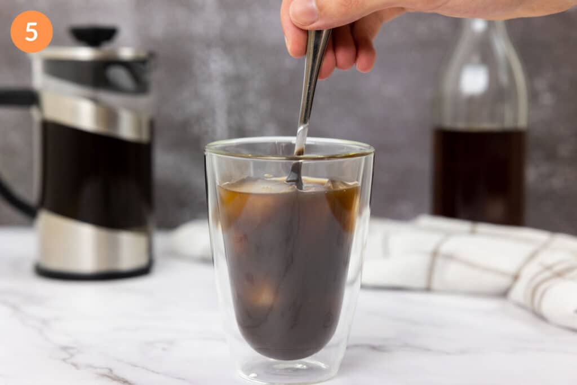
[request] the dark coffee located at (287, 259), width
1: 6.6 cm
2: 9.6 cm
[reply] 1
[request] Need depth of the glass rim from the camera.
1: 38.3 cm
2: 62.5 cm
3: 102.1 cm
4: 23.5 cm
[reply] 2
[request] Before I do anything, I need to know how wide the glass bottle is.
1: 4.3 cm
2: 7.2 cm
[reply] 2
[request] Which one is less deep in the scene, the spoon in glass located at (308, 95) or the french press lid?
1: the french press lid
2: the spoon in glass
[reply] 2
